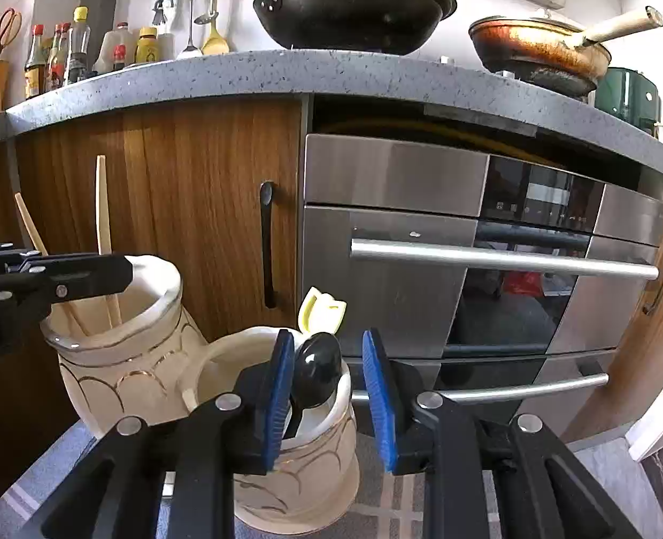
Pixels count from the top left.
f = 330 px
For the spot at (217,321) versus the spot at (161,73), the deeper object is the spot at (217,321).
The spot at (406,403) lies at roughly 0.08 m from the camera.
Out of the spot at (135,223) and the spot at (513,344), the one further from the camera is the spot at (513,344).
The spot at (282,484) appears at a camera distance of 0.12 m.
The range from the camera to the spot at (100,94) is 0.26 m.
